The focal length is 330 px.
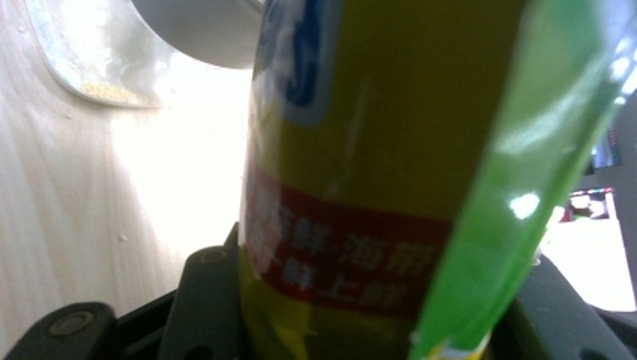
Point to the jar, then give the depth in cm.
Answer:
(98,51), 15.8 cm

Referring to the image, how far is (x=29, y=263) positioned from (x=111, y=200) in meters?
0.038

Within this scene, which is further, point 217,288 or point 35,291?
point 35,291

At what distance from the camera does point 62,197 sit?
0.136m

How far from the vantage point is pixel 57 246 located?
5.23 inches

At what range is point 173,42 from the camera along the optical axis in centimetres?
10.8

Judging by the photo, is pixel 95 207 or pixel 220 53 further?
pixel 95 207

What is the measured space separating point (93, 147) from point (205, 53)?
79 mm

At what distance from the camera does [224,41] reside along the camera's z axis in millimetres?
110

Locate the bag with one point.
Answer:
[376, 150]

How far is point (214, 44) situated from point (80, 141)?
0.276ft

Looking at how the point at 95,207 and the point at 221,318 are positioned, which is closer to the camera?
the point at 221,318

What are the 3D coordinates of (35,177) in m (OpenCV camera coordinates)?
(-0.113, -0.001, 0.130)

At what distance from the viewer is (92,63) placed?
0.506ft

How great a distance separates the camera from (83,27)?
0.154m

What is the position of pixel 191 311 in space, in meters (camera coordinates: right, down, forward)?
(-0.025, 0.026, 0.064)

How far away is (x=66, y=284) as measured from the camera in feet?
0.438

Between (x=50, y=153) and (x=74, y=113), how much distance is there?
0.85 inches

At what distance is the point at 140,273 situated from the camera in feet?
0.517
